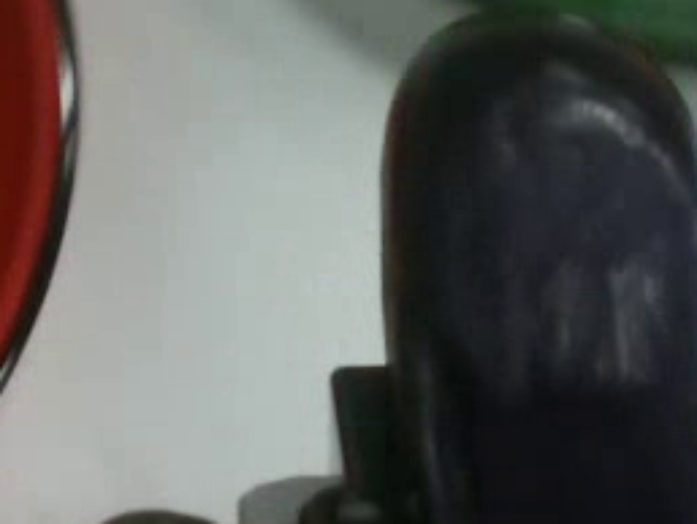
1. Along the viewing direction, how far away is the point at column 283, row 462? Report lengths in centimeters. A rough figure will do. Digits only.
35
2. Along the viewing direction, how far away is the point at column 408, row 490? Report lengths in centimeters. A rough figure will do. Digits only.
15
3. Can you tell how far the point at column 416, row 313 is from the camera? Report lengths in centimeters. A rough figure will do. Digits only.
15
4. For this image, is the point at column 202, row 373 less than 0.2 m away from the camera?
no
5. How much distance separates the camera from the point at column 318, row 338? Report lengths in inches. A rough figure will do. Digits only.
14
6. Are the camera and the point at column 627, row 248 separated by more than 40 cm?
no
